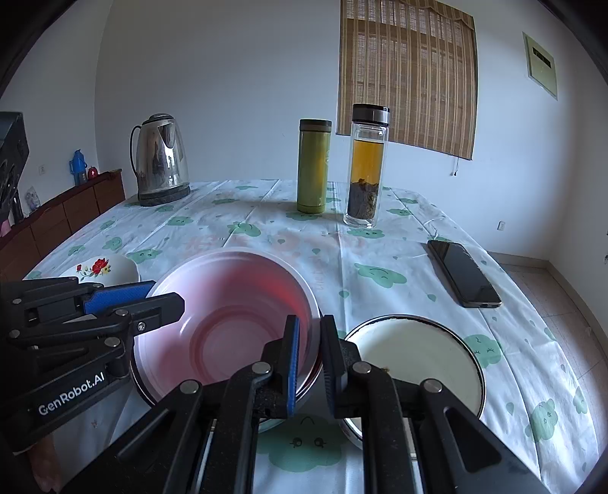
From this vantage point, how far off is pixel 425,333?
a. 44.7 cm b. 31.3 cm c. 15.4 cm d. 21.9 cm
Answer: c
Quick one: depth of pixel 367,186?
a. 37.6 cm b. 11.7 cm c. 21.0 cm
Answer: a
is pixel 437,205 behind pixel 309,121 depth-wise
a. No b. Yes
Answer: b
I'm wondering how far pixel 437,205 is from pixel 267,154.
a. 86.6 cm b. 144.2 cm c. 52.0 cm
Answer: b
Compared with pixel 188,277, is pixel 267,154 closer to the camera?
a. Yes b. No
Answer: b
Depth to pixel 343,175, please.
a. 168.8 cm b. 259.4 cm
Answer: a
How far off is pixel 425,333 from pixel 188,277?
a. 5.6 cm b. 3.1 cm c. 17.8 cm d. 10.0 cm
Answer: c
